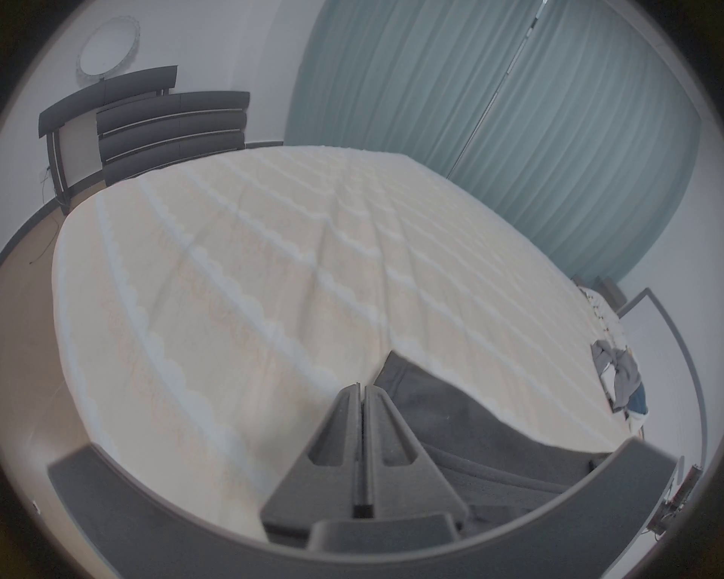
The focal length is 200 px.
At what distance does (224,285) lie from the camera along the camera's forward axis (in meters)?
0.147

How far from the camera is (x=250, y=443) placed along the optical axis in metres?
0.088

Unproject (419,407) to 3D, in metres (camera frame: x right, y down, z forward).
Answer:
(0.044, 0.088, 0.129)

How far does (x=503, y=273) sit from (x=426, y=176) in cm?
63.9

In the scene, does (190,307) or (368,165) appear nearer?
(190,307)

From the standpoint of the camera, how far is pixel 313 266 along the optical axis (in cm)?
19.4

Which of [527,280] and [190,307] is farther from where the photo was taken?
[527,280]

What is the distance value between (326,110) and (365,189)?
1.658 meters

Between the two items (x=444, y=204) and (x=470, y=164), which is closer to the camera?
(x=444, y=204)

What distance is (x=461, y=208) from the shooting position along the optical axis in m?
0.614

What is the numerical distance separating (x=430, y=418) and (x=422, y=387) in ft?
0.082

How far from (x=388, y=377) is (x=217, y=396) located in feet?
0.395

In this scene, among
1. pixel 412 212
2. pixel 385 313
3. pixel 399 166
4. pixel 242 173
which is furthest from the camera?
pixel 399 166

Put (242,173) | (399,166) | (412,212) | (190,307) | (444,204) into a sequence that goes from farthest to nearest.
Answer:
(399,166) → (444,204) → (412,212) → (242,173) → (190,307)

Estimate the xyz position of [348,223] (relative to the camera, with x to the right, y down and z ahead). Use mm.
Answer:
(-16, -94, 269)

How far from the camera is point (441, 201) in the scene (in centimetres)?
56.3

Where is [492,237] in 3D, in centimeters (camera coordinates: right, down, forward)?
(41.5, -16.5, 53.4)

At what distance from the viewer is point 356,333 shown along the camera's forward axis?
0.165 m

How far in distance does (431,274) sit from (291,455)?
0.250 meters

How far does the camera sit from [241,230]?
0.193 meters

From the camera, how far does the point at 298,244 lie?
20.8 cm

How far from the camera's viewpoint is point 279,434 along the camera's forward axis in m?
0.098

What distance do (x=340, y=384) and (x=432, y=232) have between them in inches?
12.85
